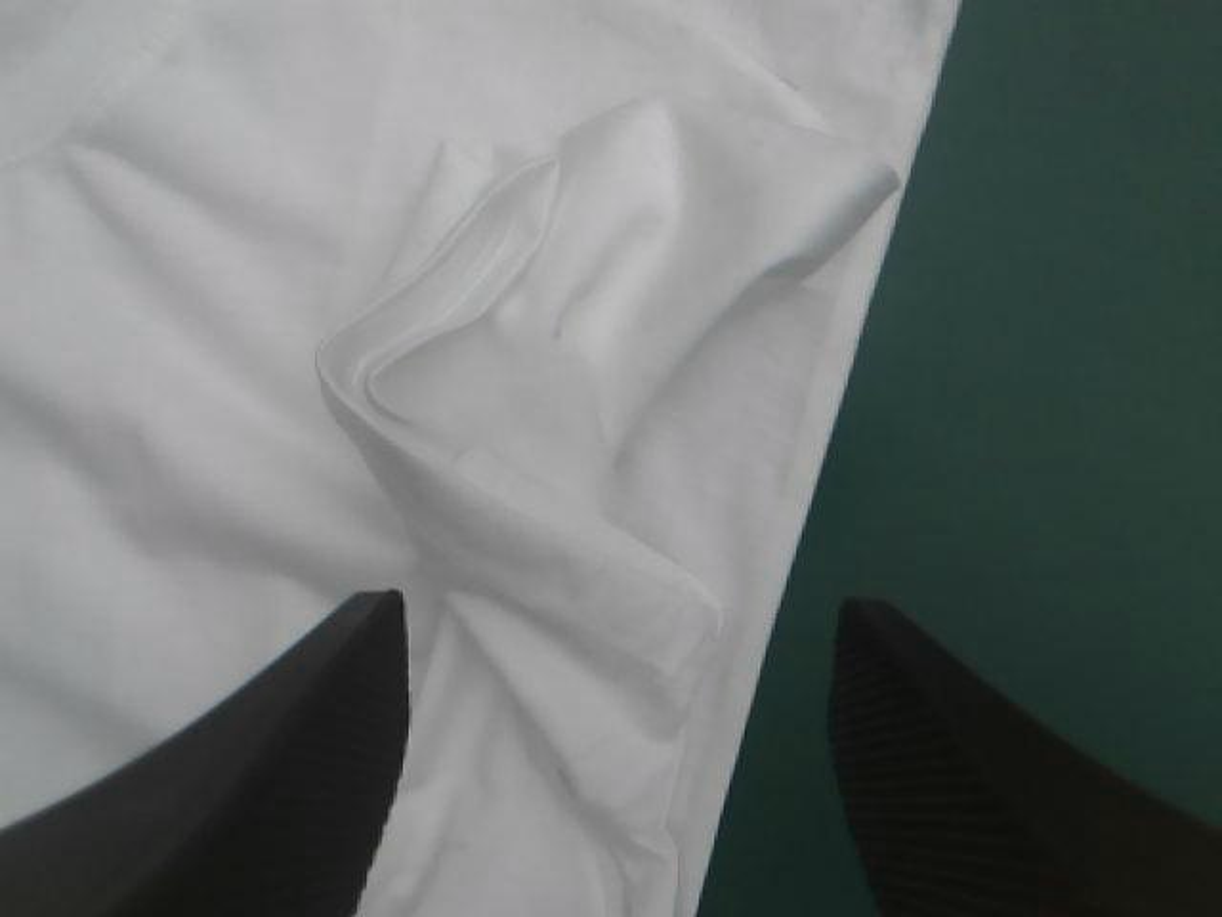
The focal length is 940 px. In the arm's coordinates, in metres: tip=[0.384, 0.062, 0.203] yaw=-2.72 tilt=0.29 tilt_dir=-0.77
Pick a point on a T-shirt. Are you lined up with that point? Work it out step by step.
T-shirt: at (231, 251)
Where the gripper would land: (664, 494)
Error right in the picture ≈ -0.114 m
Error up in the picture ≈ 0.060 m
Picture right, in the arm's axes = (cos(yaw), sin(yaw)) = (cos(-2.72), sin(-2.72)) = (-0.912, -0.409)
Picture up, in the arm's axes = (-sin(yaw), cos(yaw)) = (0.409, -0.912)
Move = error right × picture right + error up × picture up = -0.114 × (-0.912, -0.409) + 0.060 × (0.409, -0.912) = (0.129, -0.008) m
New position = tip + move = (0.384, 0.062) + (0.129, -0.008) = (0.513, 0.054) m
Distance to move = √(0.129² + (-0.008)²) = 0.129 m
Lined up (within 0.02 m)? 0.129 ≥ 0.02, so no
